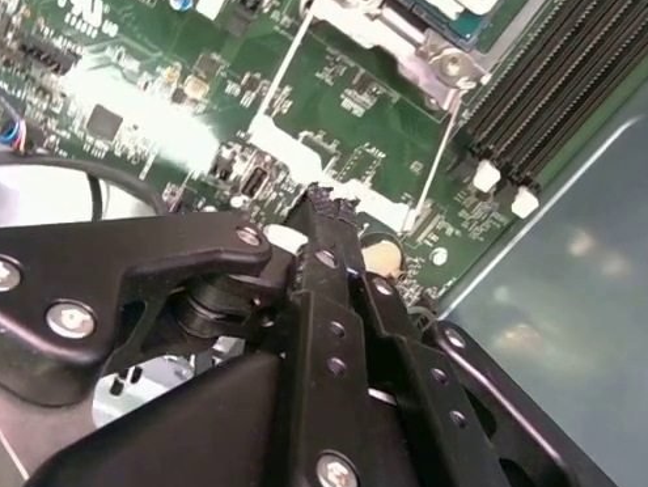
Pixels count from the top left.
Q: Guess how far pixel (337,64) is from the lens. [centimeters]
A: 18.9 centimetres
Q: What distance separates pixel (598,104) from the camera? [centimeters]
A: 20.2 centimetres
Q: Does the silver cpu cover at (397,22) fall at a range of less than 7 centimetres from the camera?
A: Nope
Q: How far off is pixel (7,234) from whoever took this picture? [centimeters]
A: 7.3 centimetres
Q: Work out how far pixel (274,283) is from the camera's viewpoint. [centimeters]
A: 11.4 centimetres
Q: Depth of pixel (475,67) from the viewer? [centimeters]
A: 18.9 centimetres
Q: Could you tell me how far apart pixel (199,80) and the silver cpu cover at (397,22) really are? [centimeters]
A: 7.1 centimetres
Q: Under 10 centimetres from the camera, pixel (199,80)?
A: Nope
